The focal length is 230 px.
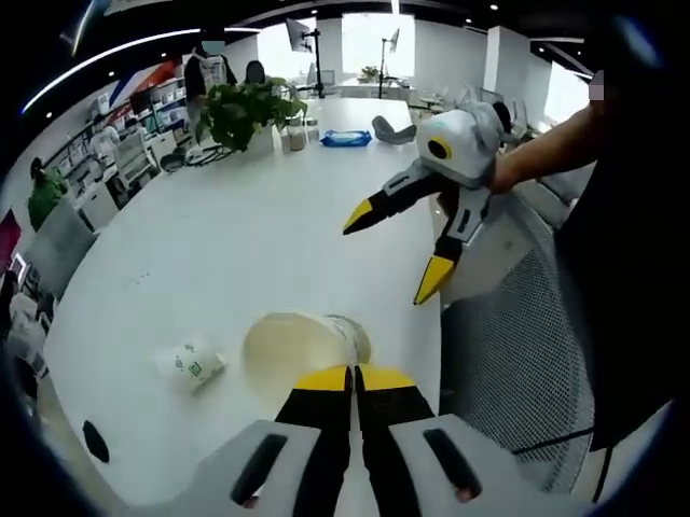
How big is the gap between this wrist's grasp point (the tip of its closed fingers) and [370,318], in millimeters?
196

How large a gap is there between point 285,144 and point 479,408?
905mm

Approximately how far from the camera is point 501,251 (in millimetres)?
292

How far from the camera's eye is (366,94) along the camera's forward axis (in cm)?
269.7

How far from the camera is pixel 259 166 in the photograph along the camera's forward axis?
665mm

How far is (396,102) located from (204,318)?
178.5cm

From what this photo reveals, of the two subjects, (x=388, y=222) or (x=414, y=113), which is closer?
(x=388, y=222)

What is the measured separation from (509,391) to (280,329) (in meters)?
0.269

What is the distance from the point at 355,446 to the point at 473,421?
0.152m

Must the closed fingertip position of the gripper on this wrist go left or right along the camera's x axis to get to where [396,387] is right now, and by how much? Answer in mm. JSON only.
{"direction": "right", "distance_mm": 21}

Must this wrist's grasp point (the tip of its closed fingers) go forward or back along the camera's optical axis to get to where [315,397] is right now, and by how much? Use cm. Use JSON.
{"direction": "back", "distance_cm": 4.9}

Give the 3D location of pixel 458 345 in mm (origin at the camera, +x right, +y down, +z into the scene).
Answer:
(163, 131, 297)

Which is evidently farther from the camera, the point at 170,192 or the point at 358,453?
the point at 170,192

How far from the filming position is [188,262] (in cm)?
39.0

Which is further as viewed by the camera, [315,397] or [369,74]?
[369,74]

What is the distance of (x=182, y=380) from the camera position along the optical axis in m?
0.193

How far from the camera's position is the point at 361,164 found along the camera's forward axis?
635 millimetres

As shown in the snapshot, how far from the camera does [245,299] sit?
1.098ft

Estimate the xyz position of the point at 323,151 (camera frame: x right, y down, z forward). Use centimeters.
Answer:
(-9.0, -36.3, 71.5)

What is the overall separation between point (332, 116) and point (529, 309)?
123.7 centimetres

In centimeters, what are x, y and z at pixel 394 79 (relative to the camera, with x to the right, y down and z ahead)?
(56.5, -230.9, 224.1)

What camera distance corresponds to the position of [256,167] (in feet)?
2.170

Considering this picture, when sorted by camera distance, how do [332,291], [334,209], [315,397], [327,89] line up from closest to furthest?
[315,397]
[332,291]
[334,209]
[327,89]

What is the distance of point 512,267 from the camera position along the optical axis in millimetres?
274

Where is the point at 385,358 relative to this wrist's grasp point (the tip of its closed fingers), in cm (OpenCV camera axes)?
(4.8, 8.0, 15.1)

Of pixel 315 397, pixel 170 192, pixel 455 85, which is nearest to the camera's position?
pixel 315 397

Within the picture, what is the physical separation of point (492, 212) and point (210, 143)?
1.288 m
